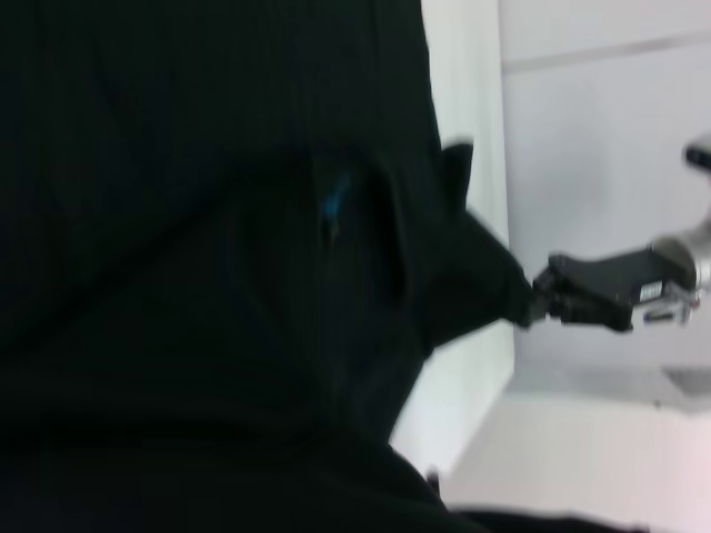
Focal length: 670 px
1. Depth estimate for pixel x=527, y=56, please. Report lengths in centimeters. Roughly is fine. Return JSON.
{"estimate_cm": 84}
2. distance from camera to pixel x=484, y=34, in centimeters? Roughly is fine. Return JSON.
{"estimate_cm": 77}
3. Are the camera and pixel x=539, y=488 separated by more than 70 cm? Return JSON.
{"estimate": true}
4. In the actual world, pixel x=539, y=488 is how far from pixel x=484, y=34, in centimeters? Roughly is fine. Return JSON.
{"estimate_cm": 61}
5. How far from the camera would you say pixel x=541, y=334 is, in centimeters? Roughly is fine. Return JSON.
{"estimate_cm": 89}
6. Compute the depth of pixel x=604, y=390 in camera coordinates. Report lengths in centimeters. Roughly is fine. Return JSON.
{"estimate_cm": 87}
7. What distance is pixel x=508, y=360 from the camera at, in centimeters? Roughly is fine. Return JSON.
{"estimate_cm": 86}
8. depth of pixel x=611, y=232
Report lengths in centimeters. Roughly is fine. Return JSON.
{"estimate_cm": 84}
